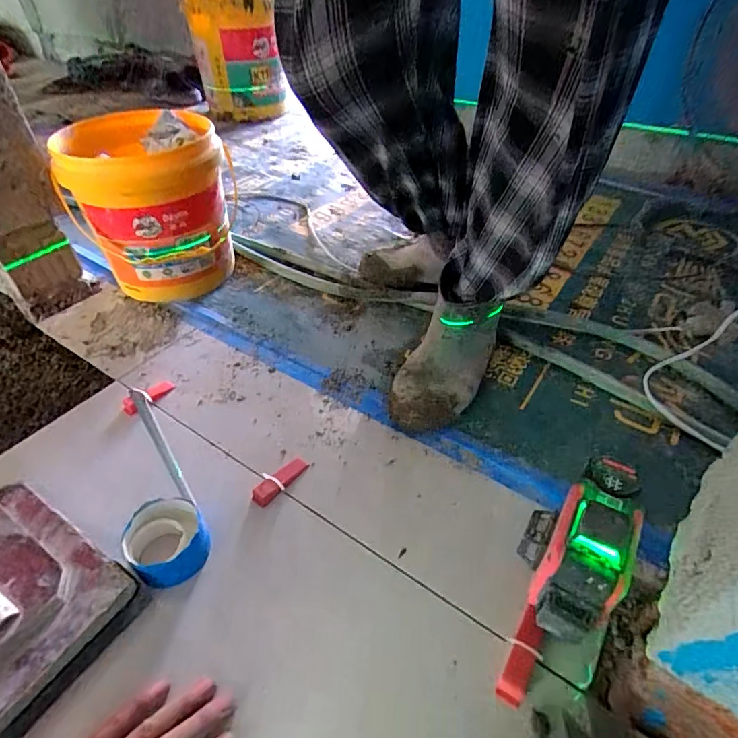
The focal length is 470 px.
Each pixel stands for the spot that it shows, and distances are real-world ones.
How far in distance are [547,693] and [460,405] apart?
1.017ft

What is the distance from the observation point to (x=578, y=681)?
15.86 inches

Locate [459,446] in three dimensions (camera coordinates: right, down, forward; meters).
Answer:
(0.113, 0.096, 0.585)

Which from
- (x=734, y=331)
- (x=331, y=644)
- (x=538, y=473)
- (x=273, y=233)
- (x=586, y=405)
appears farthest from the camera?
(x=273, y=233)

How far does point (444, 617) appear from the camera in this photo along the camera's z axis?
43.8 centimetres

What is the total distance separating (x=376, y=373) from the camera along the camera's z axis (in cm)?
67.8

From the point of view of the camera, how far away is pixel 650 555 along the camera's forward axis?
1.570 feet

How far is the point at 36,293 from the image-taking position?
0.779 metres

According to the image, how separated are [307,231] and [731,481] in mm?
846

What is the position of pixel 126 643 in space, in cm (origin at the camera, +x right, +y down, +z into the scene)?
(-21.4, 24.3, 41.5)

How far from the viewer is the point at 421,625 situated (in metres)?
0.435

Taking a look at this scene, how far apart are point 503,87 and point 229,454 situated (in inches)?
19.31

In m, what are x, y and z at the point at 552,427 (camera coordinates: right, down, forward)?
(0.236, 0.075, 0.604)

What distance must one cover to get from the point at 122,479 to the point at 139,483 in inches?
0.98

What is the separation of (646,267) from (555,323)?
11.82 inches

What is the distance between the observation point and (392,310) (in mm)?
781

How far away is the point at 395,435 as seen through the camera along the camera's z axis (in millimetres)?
596

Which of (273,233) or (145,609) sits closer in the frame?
(145,609)

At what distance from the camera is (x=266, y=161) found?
1264mm

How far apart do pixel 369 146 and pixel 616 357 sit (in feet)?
1.561

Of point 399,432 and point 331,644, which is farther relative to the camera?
point 399,432

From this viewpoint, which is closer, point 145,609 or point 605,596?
point 605,596

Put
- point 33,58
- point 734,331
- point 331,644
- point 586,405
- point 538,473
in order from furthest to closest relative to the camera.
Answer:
point 33,58
point 734,331
point 586,405
point 538,473
point 331,644
